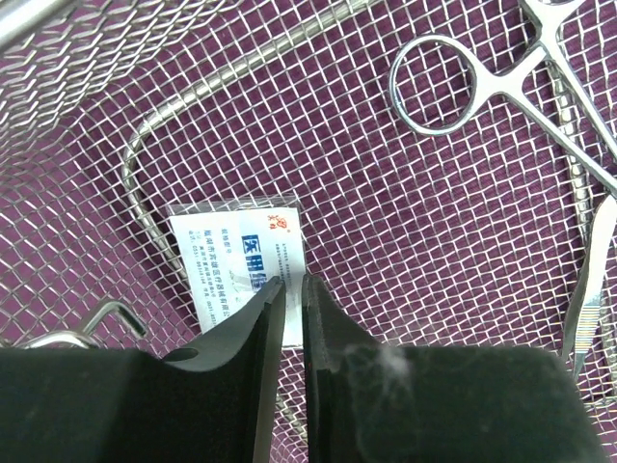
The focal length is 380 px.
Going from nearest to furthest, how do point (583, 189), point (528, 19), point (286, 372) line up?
1. point (528, 19)
2. point (583, 189)
3. point (286, 372)

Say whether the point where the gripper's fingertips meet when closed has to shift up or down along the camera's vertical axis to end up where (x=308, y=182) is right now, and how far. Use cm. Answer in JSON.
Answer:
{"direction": "up", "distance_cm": 3.8}

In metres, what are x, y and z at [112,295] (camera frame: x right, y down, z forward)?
(-0.073, 0.021, 0.137)

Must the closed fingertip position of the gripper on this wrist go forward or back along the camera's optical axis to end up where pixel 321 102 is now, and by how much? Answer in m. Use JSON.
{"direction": "back", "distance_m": 0.025}

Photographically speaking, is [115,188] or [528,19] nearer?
[528,19]

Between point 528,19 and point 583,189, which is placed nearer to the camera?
point 528,19

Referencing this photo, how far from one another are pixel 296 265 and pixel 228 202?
0.118 ft

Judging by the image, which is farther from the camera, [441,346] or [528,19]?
[528,19]

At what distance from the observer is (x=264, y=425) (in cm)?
8.5

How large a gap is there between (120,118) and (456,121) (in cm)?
11.2

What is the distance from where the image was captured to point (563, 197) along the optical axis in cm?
13.7

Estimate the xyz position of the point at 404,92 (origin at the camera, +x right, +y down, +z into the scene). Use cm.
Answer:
(3.0, -4.7, 12.2)

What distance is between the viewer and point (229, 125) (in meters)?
0.128

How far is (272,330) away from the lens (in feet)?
0.327

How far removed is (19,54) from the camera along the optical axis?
0.076 metres

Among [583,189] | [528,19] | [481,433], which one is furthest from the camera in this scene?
[583,189]

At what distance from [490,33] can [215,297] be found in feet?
0.449

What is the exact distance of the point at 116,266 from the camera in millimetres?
143

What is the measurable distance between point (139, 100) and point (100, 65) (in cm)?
2.3

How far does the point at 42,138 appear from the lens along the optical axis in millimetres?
118

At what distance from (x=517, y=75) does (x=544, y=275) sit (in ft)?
0.266

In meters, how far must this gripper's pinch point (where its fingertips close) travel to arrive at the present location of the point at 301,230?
0.022

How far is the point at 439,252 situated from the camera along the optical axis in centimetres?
14.8

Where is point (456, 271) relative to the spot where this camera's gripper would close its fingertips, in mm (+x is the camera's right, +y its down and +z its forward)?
(65, -4, 3)

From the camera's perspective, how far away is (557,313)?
6.28 inches

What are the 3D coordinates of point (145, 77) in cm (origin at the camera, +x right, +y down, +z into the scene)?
(-5.4, -5.2, 12.2)

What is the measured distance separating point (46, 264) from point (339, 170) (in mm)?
99
